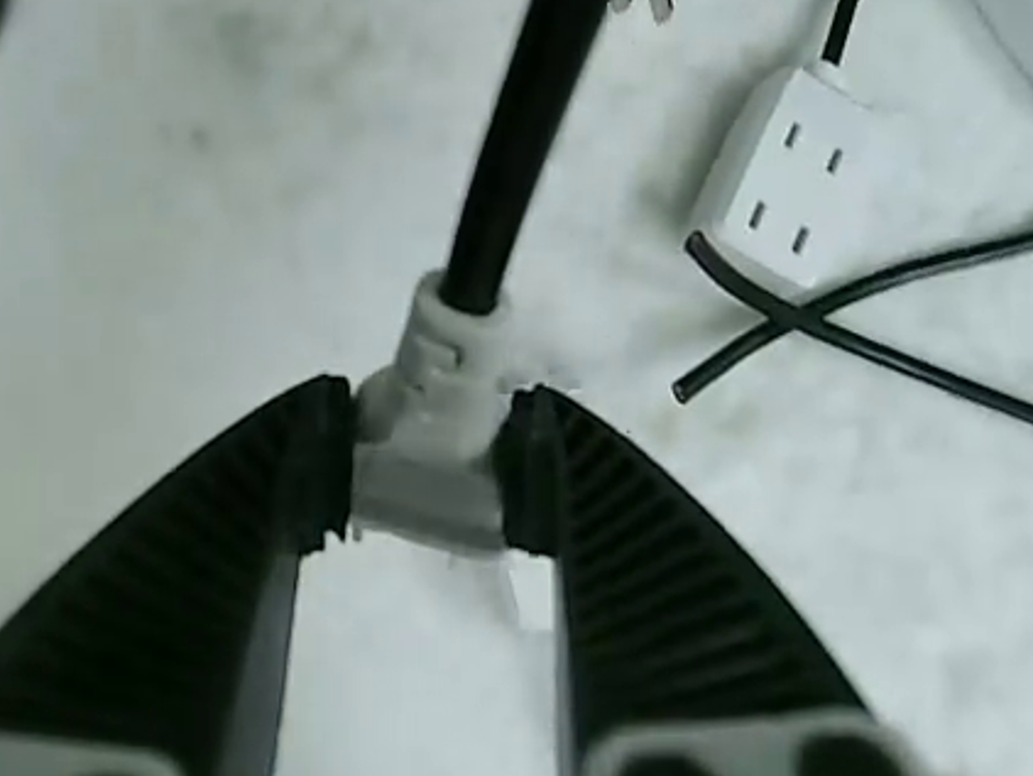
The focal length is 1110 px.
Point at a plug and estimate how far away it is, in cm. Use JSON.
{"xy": [784, 197], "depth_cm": 26.0}
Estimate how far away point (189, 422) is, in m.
0.245
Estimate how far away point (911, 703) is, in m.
0.257
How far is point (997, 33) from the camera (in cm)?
29.3
